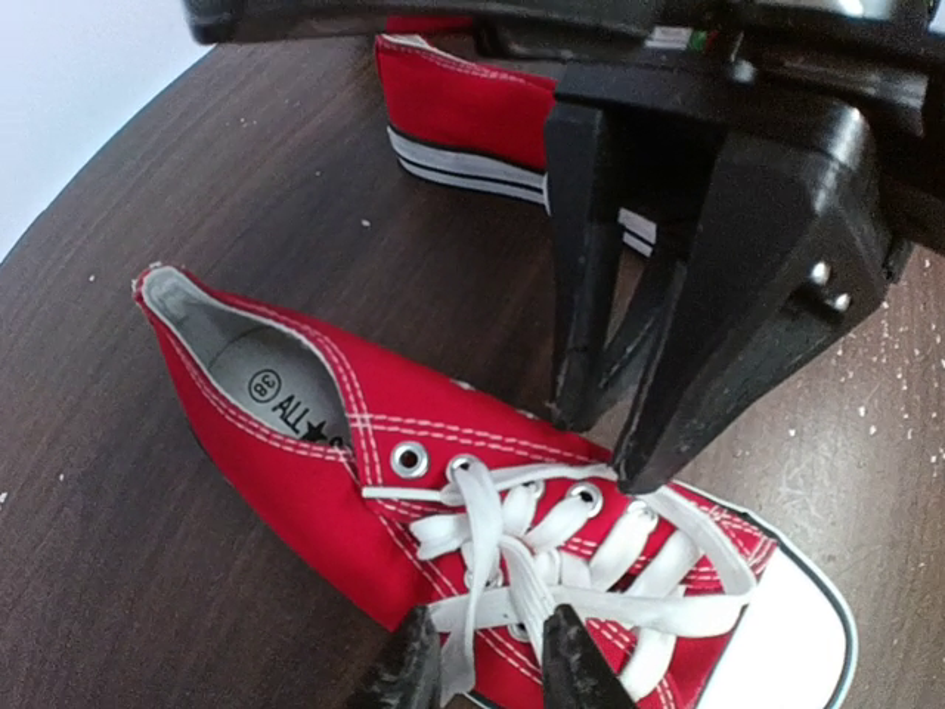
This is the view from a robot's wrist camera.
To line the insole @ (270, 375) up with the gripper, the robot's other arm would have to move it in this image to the right.
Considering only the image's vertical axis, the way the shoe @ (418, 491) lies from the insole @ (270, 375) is down.
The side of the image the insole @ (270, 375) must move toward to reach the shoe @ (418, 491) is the right.
